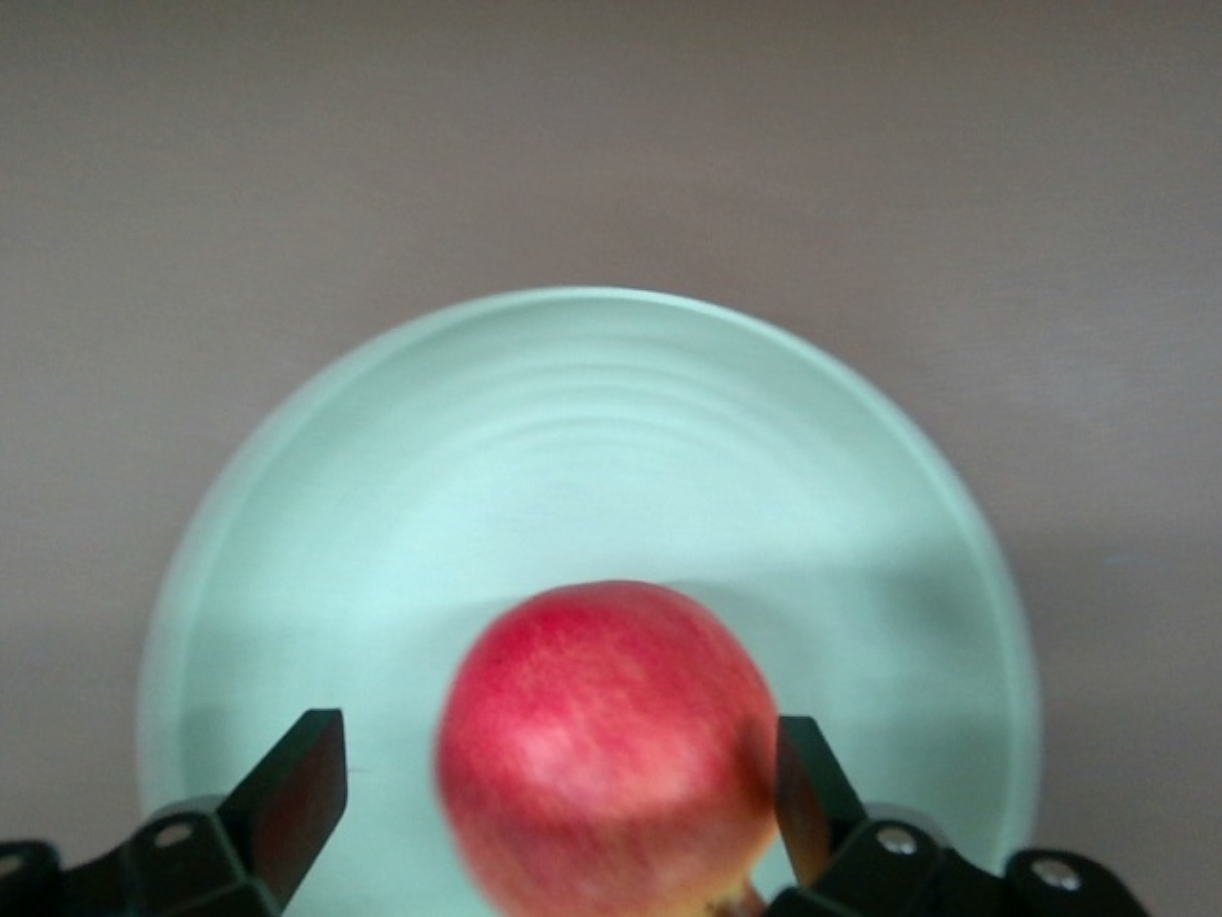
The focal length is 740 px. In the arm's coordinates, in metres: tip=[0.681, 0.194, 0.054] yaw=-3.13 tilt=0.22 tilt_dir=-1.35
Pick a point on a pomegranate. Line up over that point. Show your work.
Pomegranate: at (608, 734)
Where the gripper would land: (567, 730)
Offset right in the image ≈ 0.010 m
Offset up in the image ≈ 0.005 m
Image right, in the arm's axes = (cos(yaw), sin(yaw)) = (cos(-3.13), sin(-3.13)) = (-1.000, -0.012)
Image up, in the arm's axes = (-sin(yaw), cos(yaw)) = (0.012, -1.000)
Move = offset right × image right + offset up × image up = 0.010 × (-1.000, -0.012) + 0.005 × (0.012, -1.000) = (-0.010, -0.005) m
Goal = tip + move = (0.681, 0.194) + (-0.010, -0.005) = (0.671, 0.189) m
Length of the move = √((-0.010)² + (-0.005)²) = 0.011 m
Lined up to begin with (within 0.02 m)? 0.011 < 0.02, so yes
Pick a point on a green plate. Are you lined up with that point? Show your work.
Green plate: at (520, 444)
Where the gripper would land: (567, 730)
Offset right in the image ≈ -0.018 m
Offset up in the image ≈ 0.070 m
Image right, in the arm's axes = (cos(yaw), sin(yaw)) = (cos(-3.13), sin(-3.13)) = (-1.000, -0.012)
Image up, in the arm's axes = (-sin(yaw), cos(yaw)) = (0.012, -1.000)
Move = offset right × image right + offset up × image up = -0.018 × (-1.000, -0.012) + 0.070 × (0.012, -1.000) = (0.019, -0.070) m
Goal = tip + move = (0.681, 0.194) + (0.019, -0.070) = (0.700, 0.124) m
Length of the move = √(0.019² + (-0.070)²) = 0.073 m
Lined up (within 0.02 m)? 0.073 ≥ 0.02, so no
